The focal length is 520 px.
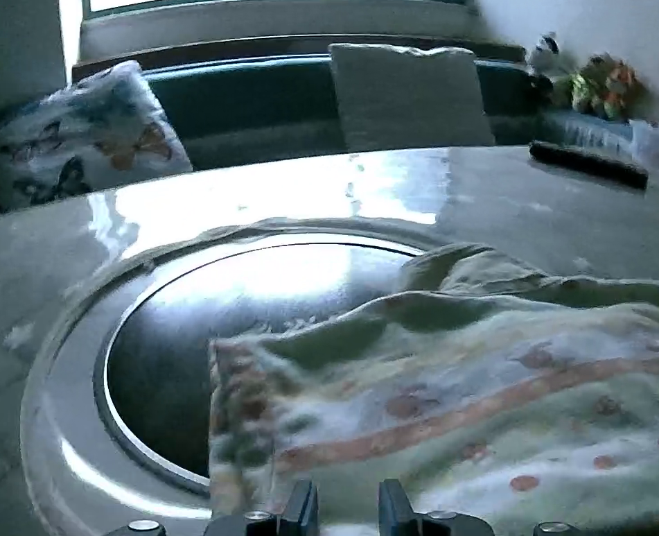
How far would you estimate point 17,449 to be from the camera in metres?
0.197

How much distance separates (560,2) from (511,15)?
14.87 inches

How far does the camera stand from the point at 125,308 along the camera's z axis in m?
0.310

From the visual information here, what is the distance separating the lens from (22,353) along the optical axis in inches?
10.42

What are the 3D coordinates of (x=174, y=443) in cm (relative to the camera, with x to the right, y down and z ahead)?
(-6.8, 7.4, 20.8)

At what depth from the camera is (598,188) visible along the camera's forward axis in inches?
21.24

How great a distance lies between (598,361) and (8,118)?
1799 millimetres

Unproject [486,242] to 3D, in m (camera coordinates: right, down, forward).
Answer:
(0.120, -0.022, 0.385)

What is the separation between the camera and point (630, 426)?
0.579 feet

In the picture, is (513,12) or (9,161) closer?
(9,161)

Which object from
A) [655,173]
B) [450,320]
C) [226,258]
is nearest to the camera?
[450,320]

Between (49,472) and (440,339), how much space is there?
187mm

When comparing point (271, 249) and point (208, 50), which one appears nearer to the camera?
point (271, 249)

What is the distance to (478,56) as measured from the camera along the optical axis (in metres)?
2.441

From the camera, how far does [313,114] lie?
189.7cm

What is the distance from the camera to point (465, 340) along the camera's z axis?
231 mm

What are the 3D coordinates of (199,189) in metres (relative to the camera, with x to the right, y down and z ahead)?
(-0.132, -0.083, 0.513)

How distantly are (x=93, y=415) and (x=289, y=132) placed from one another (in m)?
1.763

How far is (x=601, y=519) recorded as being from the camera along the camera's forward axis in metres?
0.133

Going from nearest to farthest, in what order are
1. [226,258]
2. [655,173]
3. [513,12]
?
[226,258], [655,173], [513,12]

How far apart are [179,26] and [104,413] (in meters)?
2.476

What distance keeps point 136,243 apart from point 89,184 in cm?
117.0
